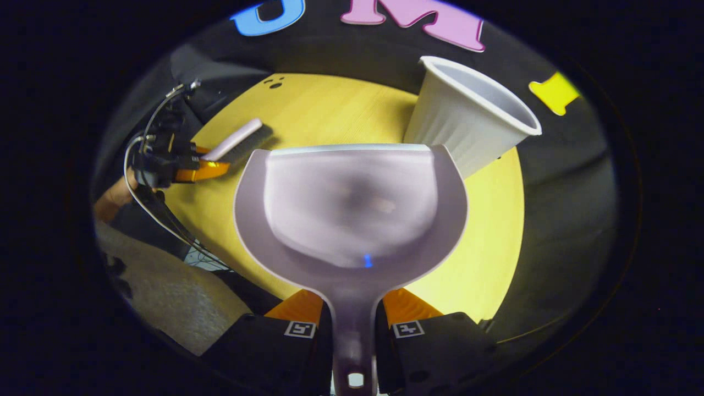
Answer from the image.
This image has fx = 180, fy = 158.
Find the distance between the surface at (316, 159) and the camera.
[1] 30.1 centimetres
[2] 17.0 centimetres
2
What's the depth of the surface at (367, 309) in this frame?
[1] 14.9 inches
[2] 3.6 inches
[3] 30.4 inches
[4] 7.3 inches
2
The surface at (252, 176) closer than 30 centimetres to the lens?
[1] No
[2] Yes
2
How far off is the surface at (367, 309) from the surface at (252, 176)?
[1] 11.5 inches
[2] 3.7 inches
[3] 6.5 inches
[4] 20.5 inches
3
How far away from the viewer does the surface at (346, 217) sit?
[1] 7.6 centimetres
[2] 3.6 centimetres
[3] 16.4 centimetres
3
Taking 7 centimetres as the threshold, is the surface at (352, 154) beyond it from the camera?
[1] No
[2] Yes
2
